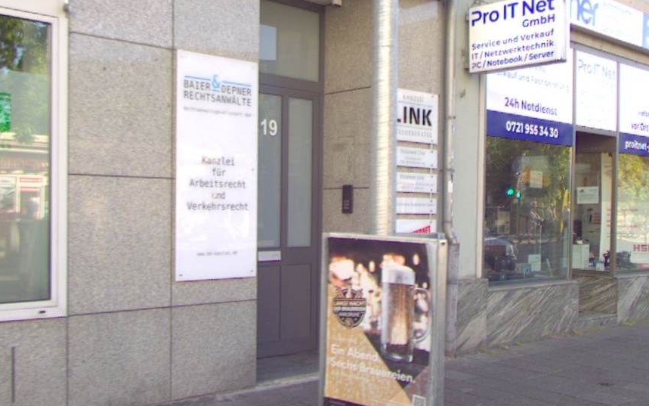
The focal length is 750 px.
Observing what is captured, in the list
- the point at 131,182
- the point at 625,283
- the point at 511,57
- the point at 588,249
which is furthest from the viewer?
the point at 588,249

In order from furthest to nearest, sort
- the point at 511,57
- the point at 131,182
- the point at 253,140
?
the point at 511,57 → the point at 253,140 → the point at 131,182

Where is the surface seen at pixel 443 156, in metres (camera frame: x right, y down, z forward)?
(1.13, -0.42, 7.24)

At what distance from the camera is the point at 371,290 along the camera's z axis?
350 cm

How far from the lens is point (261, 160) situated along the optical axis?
6595mm

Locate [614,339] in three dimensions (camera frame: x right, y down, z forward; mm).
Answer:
(3085, 1397, 8089)

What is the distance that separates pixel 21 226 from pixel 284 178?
2.77 metres

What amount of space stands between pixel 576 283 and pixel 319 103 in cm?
382

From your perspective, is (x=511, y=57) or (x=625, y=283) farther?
(x=625, y=283)

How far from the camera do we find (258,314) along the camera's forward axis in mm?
5707

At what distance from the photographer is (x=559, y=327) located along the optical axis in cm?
853

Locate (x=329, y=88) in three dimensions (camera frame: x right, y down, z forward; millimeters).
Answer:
(40, -1038, 7125)

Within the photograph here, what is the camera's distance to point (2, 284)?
442 cm

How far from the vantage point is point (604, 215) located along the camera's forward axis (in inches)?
439

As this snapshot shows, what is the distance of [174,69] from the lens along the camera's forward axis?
17.0 ft

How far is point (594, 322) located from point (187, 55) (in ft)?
20.1

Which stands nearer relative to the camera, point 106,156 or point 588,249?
point 106,156

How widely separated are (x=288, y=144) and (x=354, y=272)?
336cm

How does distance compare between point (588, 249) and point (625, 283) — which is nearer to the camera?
point (625, 283)

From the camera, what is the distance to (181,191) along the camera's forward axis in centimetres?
523

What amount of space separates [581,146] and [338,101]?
174 inches

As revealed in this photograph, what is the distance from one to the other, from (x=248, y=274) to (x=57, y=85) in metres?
1.90

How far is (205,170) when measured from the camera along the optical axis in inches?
212
